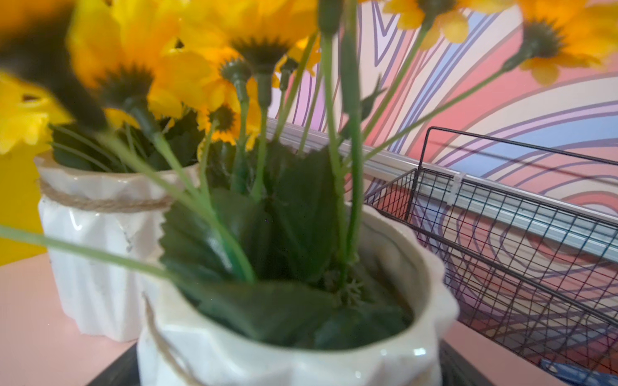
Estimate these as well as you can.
How much further from the camera does point 580,237 appear to be than point 474,383? A rough figure will do. Approximately 20 centimetres
What's the camera depth reading for point 68,307? A rough figure will do. Approximately 13 centimetres
I'm trying to figure out how much farther back point 551,172 is than point 72,192. Any idea? A rough figure will do. Approximately 19 centimetres
How far apart, point to point, are point 137,288 and point 72,192? A rough figure will do. Approximately 5 centimetres
